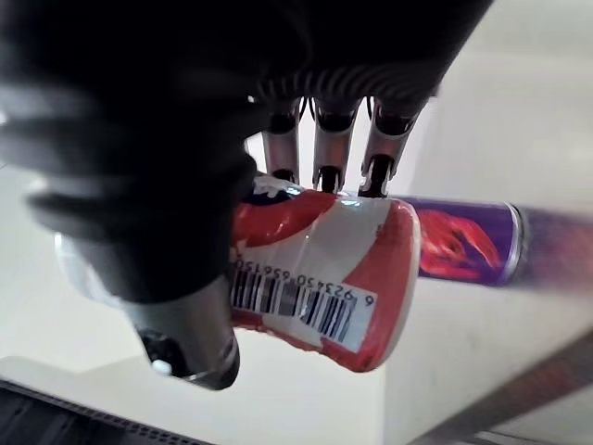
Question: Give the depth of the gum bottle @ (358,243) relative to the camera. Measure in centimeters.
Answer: around 9.2 centimeters

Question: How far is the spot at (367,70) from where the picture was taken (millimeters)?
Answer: around 66 millimeters

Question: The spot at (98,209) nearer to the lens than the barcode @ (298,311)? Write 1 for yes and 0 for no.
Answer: 1

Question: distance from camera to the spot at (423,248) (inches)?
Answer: around 7.4 inches

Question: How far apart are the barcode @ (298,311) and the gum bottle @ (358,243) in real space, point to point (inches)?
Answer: around 1.1 inches

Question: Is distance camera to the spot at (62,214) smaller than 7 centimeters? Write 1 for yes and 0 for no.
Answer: 1

